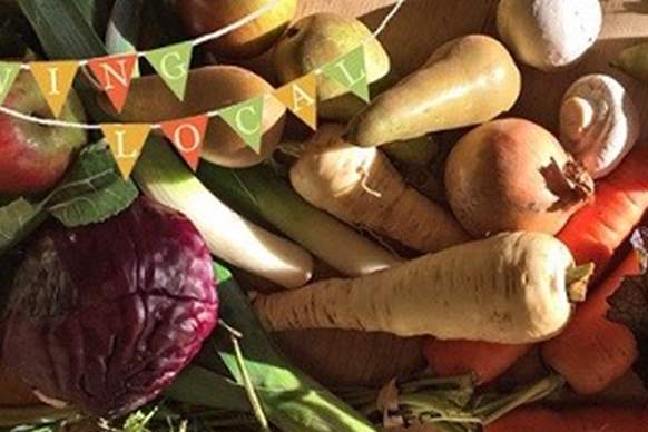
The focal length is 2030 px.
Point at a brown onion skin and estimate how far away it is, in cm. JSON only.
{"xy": [513, 179], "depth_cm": 113.9}
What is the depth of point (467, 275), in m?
1.13
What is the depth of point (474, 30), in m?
1.21
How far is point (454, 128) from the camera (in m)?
1.18
